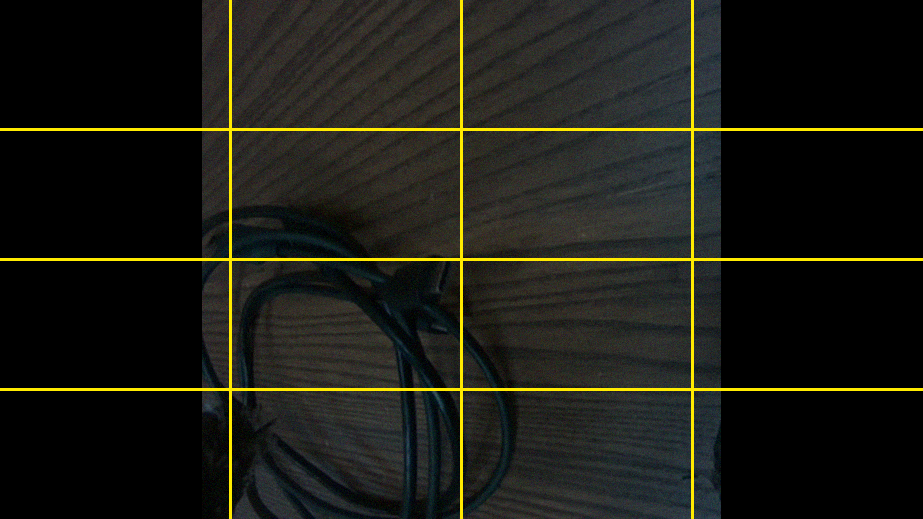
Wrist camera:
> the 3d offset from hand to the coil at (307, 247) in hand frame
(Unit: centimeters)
6.8 centimeters left / 0.3 centimeters up / 8.7 centimeters forward.
